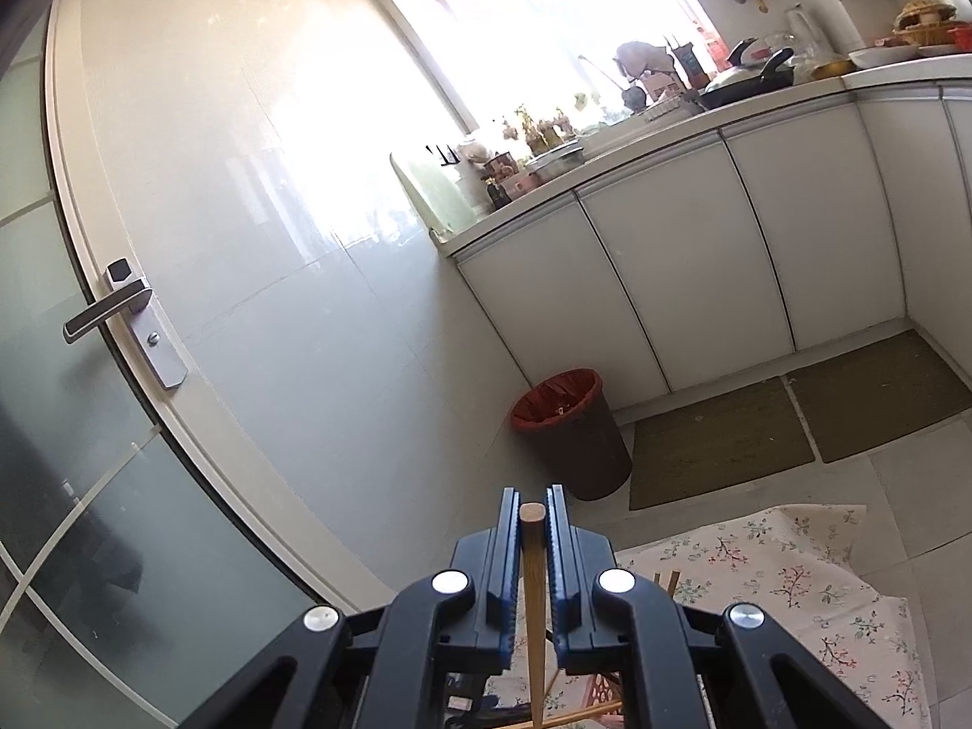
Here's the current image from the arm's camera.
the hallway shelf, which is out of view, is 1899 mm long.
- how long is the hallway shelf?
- 1899 mm long
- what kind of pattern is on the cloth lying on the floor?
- it has small red and green floral sprigs on a pale background.
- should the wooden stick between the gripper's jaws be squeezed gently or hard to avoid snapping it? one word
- gently
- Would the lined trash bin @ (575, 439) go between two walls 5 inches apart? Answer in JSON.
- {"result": false}
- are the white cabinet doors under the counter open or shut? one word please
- shut
